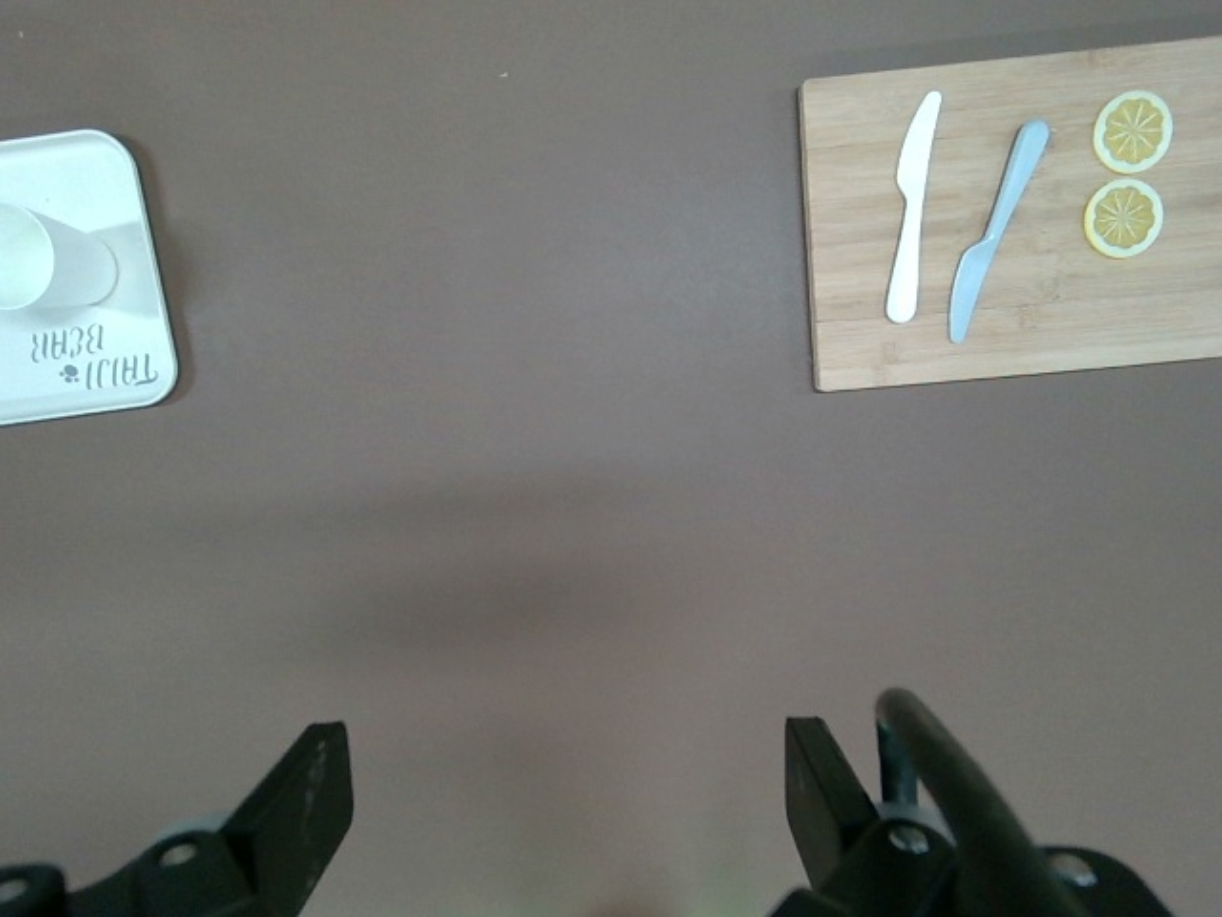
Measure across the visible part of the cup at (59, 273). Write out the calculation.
True size: about 6.2 cm
Edge pixels: (59, 222), (59, 306)
Size in the image = 306 - 222 = 84 px
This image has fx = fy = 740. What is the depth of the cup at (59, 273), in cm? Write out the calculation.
Distance = focal length * true size / size in the image = 740 * 6.2 / 84 = 54.6 cm
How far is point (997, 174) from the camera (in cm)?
56.3
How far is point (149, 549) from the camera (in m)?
0.64
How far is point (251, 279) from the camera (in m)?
0.60
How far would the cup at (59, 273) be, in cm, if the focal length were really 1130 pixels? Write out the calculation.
Distance = focal length * true size / size in the image = 1130 * 6.2 / 84 = 83.4 cm
